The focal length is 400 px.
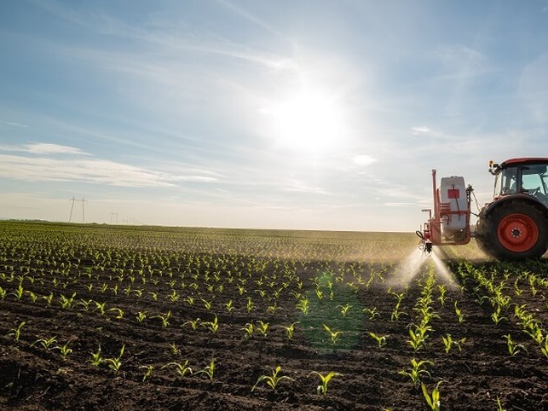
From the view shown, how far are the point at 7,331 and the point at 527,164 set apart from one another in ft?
44.5

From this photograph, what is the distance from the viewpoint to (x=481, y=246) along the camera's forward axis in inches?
509

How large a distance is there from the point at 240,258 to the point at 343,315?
10.6 metres

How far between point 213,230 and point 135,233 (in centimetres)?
2213

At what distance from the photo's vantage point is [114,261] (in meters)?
16.1

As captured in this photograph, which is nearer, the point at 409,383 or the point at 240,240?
the point at 409,383

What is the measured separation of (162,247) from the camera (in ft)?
79.0

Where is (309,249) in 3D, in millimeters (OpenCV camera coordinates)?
(2235, 2679, 24204)

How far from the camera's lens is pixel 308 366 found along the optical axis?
15.5ft

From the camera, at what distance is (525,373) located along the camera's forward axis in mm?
4109

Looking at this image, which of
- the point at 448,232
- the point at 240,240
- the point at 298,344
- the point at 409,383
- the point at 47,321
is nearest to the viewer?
the point at 409,383

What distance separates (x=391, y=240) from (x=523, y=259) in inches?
1329

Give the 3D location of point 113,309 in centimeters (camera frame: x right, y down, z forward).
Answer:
(-271, 178, 725)

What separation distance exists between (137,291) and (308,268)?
6273 millimetres

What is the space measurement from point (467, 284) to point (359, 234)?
5804 centimetres

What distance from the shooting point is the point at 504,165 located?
1237cm

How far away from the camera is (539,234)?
36.2 ft

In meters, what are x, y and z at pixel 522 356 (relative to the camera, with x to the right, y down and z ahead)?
(3.00, 1.83, 4.54)

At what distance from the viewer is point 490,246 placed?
11.3 meters

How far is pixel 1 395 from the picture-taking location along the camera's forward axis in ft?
15.1

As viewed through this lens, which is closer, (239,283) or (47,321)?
(47,321)

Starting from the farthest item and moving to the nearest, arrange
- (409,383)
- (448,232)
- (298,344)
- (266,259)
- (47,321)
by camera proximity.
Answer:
(266,259) > (448,232) > (47,321) > (298,344) > (409,383)
